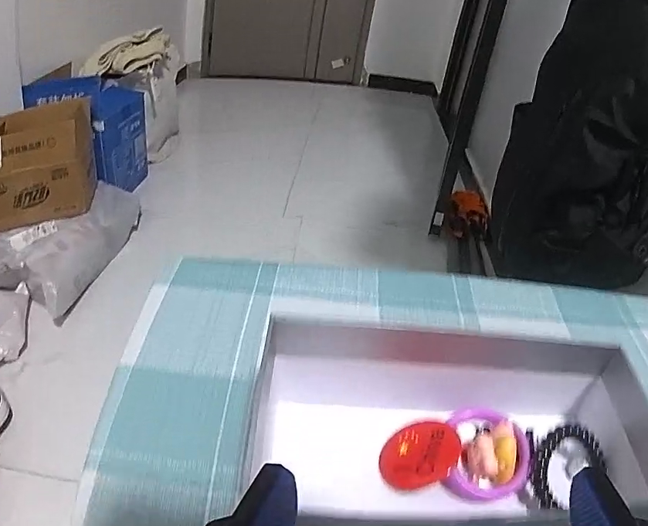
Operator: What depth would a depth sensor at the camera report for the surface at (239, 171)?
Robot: Relative to the camera, the surface at (239, 171) sits at a depth of 1.458 meters.
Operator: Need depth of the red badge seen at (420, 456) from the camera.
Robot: The depth of the red badge seen at (420, 456) is 0.208 meters.
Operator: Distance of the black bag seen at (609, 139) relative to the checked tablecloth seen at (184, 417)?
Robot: The distance of the checked tablecloth seen at (184, 417) from the black bag seen at (609, 139) is about 0.461 meters.
